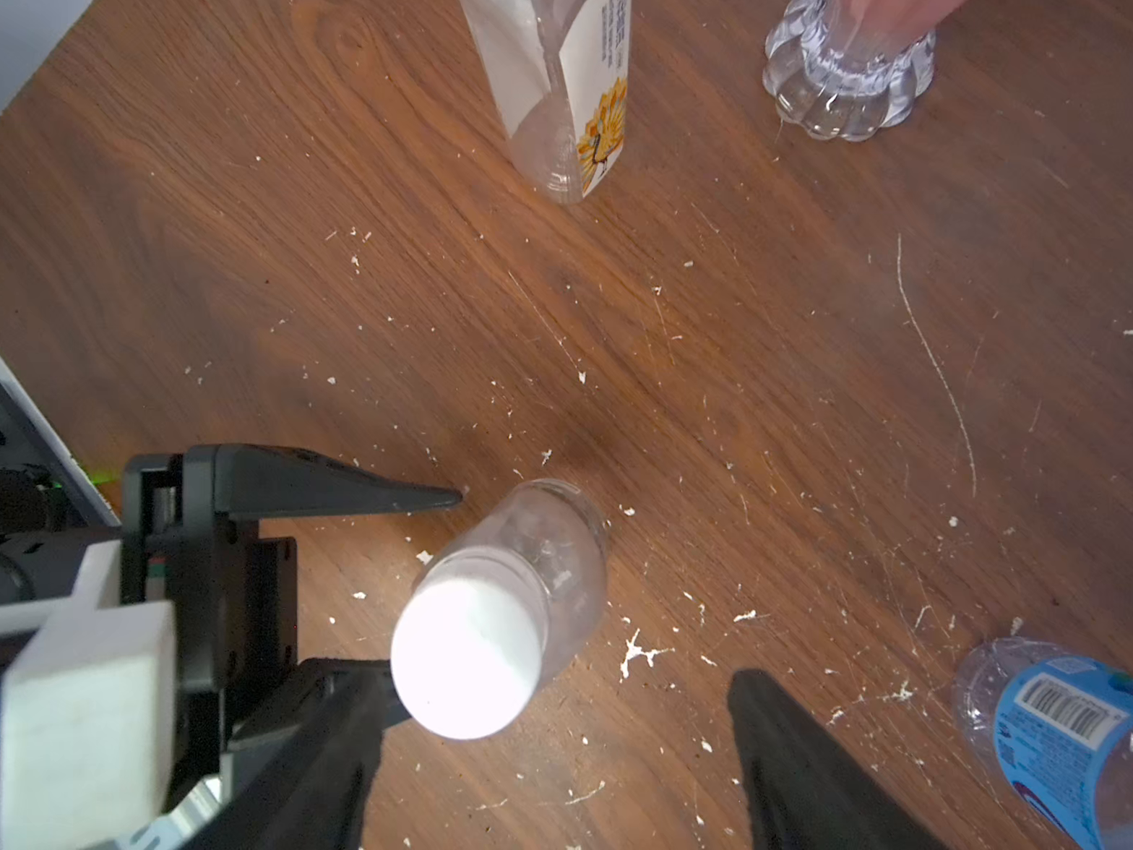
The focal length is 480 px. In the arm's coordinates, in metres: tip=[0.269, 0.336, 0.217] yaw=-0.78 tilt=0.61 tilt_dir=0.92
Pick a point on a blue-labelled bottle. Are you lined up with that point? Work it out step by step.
Blue-labelled bottle: pixel (1095, 733)
Going straight down, the gripper lands at: (568, 560)
Gap right in the image ≈ 0.206 m
Gap up in the image ≈ -0.048 m
Image right, in the arm's axes = (cos(yaw), sin(yaw)) = (cos(-0.78), sin(-0.78)) = (0.711, -0.703)
Image up, in the arm's axes = (-sin(yaw), cos(yaw)) = (0.703, 0.711)
Move = gap right × image right + gap up × image up = 0.206 × (0.711, -0.703) + (-0.048) × (0.703, 0.711) = (0.113, -0.179) m
Target = tip + move = (0.269, 0.336) + (0.113, -0.179) = (0.382, 0.157) m
Length of the move = √(0.113² + (-0.179)²) = 0.212 m
Lined up (within 0.02 m)? 0.212 ≥ 0.02, so no
